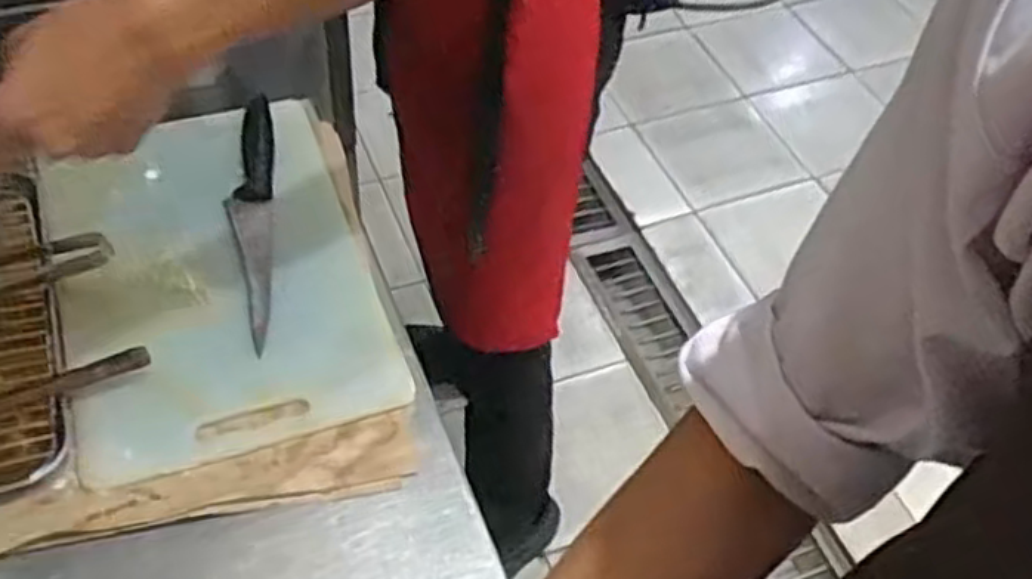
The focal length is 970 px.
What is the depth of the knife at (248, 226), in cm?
78.4
